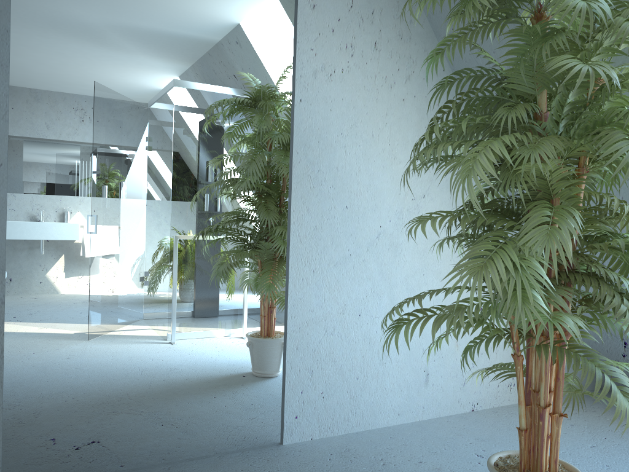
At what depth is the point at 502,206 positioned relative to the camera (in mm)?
1780

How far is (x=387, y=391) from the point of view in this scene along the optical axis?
8.87 ft

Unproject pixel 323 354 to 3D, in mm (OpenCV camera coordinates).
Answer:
(41, 550, 2522)

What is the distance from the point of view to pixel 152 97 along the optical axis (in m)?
2.13

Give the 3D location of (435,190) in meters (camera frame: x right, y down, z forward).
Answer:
(0.62, -0.23, 2.79)

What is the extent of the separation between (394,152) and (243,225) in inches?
33.6

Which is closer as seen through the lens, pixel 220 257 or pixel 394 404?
pixel 220 257

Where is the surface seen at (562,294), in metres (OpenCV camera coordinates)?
(0.66, 0.15, 1.45)

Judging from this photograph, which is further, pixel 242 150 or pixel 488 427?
pixel 488 427

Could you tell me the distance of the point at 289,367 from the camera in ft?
8.01

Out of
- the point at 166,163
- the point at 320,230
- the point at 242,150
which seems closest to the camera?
the point at 166,163

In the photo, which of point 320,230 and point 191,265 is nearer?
point 191,265

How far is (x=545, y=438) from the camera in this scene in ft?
5.35

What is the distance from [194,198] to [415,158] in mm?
959

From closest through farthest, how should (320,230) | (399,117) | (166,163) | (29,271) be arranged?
(29,271) < (166,163) < (320,230) < (399,117)

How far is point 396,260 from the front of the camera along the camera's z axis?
2.70m

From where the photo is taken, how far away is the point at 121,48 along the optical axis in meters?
2.07

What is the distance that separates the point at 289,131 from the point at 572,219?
1.34m

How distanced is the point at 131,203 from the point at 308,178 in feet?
2.55

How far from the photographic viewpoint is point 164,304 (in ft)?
7.17

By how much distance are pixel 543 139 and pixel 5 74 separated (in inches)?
69.1

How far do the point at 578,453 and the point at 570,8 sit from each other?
6.54ft

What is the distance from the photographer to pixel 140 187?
212 centimetres
